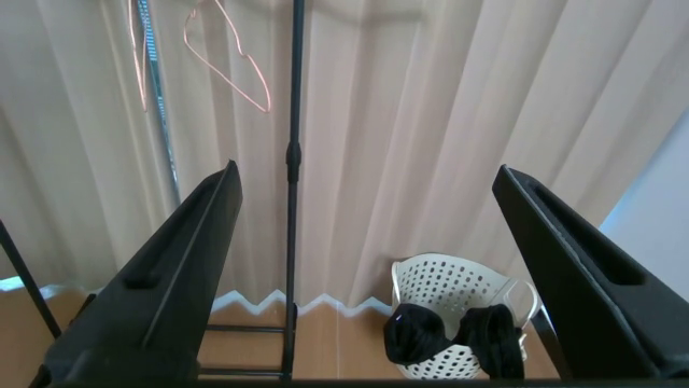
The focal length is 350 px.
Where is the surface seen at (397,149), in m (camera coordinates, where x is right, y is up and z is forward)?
(0.160, 0.126, 1.000)

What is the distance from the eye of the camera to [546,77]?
876mm

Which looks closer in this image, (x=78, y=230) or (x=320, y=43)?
(x=320, y=43)

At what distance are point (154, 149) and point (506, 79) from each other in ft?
3.113

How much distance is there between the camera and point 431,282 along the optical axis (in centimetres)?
137.8

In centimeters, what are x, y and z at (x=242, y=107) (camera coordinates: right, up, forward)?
(-25.8, 22.5, 91.6)

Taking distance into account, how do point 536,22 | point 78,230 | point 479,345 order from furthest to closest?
point 78,230, point 479,345, point 536,22

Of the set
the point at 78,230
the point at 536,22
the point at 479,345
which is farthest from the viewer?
the point at 78,230

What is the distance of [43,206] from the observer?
46.44 inches

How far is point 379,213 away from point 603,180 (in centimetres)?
70.4

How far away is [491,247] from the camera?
1.262m

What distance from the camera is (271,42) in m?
0.862

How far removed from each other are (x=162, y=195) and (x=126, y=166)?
13.4 cm

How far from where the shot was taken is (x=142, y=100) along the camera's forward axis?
0.877 m

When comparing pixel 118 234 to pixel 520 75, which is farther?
pixel 118 234

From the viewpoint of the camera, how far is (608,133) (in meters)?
0.982

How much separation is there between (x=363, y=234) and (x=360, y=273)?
7.76 inches

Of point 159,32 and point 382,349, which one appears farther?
point 382,349

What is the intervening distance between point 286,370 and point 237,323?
287mm

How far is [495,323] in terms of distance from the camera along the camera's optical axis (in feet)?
3.376

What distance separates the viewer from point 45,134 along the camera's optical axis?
97.5 centimetres

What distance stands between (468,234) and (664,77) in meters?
0.678

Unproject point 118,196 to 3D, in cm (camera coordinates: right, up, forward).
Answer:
(-69.1, -1.0, 108.4)
